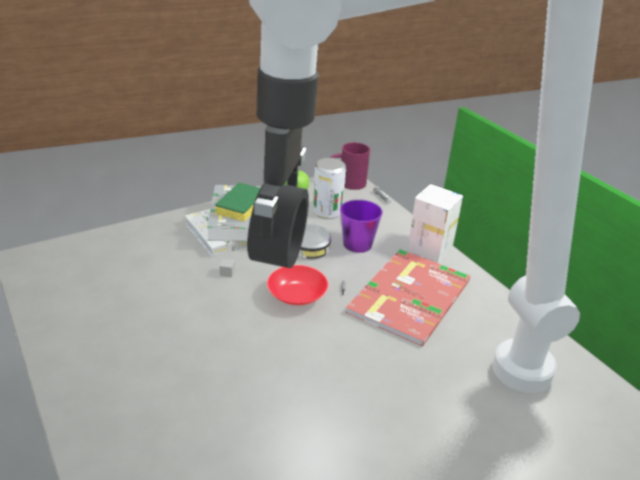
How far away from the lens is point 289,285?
3.964 feet

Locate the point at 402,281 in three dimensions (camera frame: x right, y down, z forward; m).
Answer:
(0.158, 0.080, 1.222)

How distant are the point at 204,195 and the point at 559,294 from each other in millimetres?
2473

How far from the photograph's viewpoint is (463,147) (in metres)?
1.757

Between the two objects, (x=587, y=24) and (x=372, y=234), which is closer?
(x=587, y=24)

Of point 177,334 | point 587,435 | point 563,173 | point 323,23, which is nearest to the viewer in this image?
point 323,23

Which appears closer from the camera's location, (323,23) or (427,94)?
(323,23)

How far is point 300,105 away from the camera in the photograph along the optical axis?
2.111ft

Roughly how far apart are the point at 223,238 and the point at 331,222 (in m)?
0.254

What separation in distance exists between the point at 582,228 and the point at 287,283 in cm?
72.9

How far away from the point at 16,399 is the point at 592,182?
1837 mm

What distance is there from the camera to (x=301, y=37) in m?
0.592

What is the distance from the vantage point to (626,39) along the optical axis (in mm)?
4791

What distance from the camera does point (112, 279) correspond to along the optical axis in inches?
47.29

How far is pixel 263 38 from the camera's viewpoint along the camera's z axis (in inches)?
24.44

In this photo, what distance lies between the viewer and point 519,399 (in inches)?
39.63

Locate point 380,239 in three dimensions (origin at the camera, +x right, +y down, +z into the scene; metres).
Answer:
(0.129, -0.001, 1.362)
